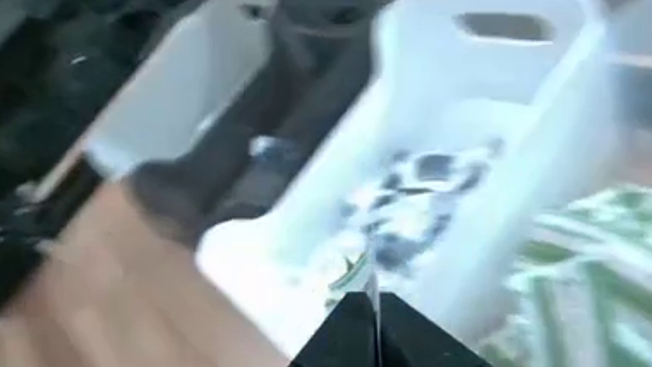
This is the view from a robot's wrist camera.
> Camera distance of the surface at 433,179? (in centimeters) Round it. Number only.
30
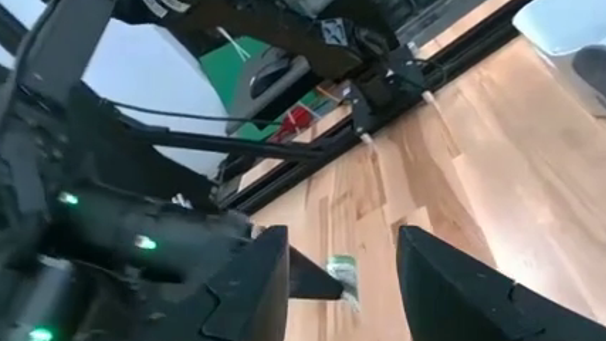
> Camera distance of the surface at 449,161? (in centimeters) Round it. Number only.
52
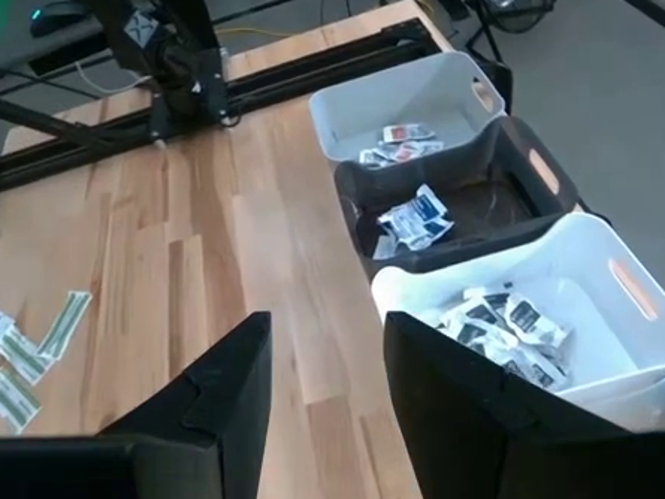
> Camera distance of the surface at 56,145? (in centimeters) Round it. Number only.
75
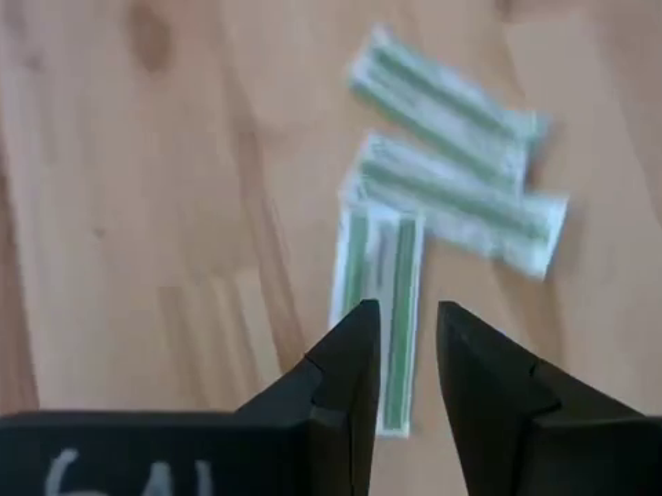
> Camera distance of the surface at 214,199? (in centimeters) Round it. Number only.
19
